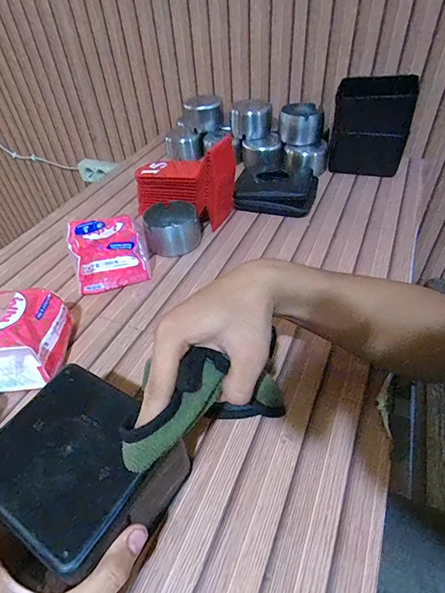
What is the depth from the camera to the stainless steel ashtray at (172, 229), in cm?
53.7
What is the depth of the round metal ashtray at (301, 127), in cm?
67.3
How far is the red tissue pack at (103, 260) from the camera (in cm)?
49.5
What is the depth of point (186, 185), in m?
0.519
